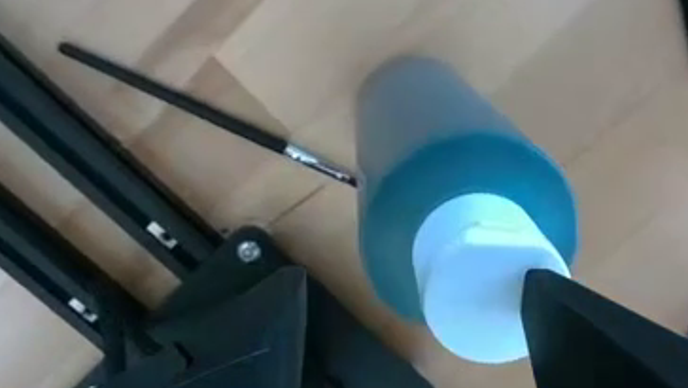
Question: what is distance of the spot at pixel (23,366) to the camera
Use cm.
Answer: 31.3 centimeters

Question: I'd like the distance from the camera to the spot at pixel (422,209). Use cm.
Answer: 13.3 centimeters

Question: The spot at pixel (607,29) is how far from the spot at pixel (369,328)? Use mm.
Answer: 171 millimeters

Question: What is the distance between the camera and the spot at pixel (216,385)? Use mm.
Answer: 65 millimeters

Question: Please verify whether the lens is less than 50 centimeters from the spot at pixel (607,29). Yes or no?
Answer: yes

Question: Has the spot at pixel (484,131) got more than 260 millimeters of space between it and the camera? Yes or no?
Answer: no

